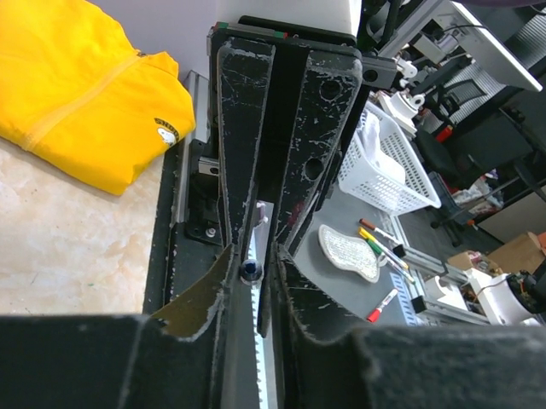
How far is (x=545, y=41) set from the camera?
4.316 metres

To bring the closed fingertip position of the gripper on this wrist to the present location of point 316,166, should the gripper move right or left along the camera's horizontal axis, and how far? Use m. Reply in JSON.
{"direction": "right", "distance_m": 0.026}

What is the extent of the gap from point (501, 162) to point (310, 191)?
3600mm

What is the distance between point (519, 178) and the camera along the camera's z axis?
372.0 centimetres

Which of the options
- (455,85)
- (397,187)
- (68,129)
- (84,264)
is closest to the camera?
(84,264)

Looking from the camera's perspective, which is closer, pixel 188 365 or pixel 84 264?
pixel 188 365

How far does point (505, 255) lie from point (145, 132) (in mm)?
3605

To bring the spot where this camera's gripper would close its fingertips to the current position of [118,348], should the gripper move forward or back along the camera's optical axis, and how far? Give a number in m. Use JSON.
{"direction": "back", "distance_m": 0.110}

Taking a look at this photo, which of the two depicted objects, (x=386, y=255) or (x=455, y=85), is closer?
(x=386, y=255)

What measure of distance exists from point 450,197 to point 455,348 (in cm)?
394.2

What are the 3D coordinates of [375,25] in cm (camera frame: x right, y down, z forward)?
(6.2, -10.8, 22.4)

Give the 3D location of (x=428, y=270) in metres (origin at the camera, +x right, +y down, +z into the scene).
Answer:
(0.355, 0.151, 0.858)

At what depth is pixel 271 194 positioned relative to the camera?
169 millimetres

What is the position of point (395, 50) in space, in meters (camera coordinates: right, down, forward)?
(0.241, -0.305, 0.738)

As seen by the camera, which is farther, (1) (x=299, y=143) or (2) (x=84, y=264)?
(2) (x=84, y=264)

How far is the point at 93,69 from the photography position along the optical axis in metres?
0.502

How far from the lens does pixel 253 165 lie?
15.7 centimetres

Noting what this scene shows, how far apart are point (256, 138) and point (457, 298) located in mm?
851

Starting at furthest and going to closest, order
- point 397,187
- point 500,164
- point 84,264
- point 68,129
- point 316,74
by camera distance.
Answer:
point 500,164 > point 397,187 > point 68,129 > point 84,264 > point 316,74

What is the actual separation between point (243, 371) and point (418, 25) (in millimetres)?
682

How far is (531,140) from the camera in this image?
4028 mm

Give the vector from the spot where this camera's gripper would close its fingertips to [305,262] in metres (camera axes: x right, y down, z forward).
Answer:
(0.060, 0.075, 0.462)

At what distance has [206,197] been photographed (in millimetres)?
536

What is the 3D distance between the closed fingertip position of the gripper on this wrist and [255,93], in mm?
63

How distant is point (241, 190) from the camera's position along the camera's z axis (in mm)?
160

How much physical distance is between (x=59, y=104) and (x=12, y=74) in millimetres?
57

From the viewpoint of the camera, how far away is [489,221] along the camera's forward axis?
161.23 inches
